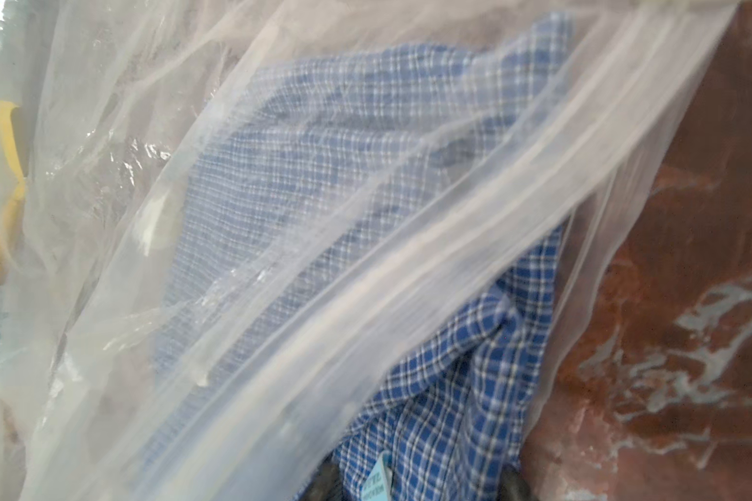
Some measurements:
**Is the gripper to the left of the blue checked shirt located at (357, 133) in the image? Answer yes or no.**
no

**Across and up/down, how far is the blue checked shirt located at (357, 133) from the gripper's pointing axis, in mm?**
left 23 millimetres and up 82 millimetres

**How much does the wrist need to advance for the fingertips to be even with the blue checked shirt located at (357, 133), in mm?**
73 millimetres

